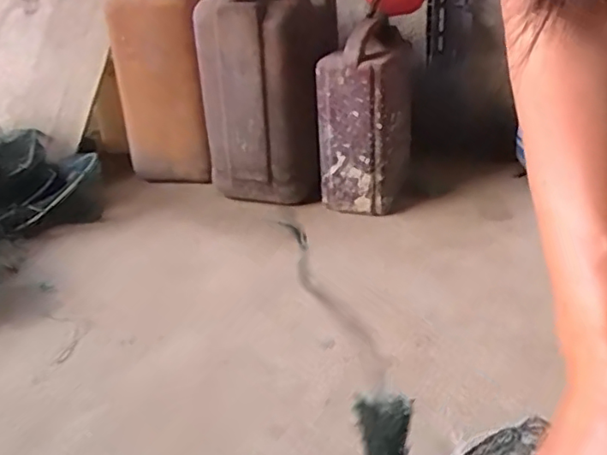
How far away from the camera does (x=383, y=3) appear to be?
1.212 m

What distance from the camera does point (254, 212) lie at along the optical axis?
1235 mm

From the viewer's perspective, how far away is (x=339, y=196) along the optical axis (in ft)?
3.905

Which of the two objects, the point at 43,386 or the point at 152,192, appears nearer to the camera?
the point at 43,386

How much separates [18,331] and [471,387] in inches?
25.18

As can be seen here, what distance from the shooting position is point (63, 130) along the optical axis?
1350 millimetres

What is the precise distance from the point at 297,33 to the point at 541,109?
85.9cm

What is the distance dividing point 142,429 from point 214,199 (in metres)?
0.631

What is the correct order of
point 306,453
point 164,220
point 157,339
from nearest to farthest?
point 306,453, point 157,339, point 164,220

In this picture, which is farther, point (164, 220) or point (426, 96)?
point (426, 96)

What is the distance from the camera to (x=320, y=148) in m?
1.168

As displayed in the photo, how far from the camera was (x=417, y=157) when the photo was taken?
1.431m

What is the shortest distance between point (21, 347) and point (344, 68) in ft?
2.246

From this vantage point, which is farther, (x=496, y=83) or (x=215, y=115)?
(x=496, y=83)

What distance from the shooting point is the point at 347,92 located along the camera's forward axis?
1.085 metres

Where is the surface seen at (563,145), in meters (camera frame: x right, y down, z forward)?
(0.147, -0.046, 0.314)

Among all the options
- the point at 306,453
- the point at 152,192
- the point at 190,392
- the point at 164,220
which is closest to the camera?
the point at 306,453

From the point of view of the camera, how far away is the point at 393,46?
114.2 cm

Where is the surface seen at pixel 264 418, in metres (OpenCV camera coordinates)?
(-0.045, 0.232, 0.733)

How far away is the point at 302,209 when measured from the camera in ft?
4.071

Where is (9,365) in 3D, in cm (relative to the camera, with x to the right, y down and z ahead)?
(-38.6, 18.2, 83.5)

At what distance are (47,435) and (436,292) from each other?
0.563 m

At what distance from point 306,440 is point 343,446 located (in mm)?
46
